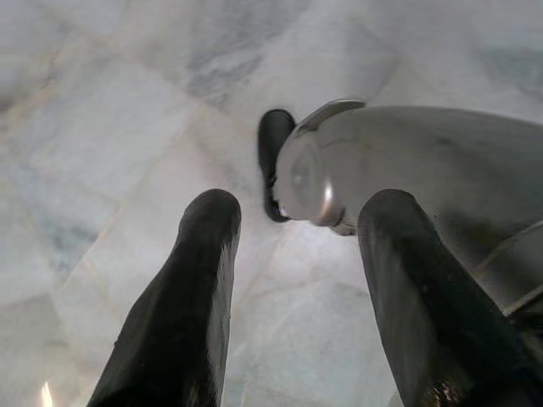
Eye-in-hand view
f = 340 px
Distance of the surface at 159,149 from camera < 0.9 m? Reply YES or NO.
YES.
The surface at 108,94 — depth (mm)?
549
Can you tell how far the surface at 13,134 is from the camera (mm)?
551
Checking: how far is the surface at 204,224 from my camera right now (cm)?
8.3
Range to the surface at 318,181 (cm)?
23.6
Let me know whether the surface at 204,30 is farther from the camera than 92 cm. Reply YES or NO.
NO.
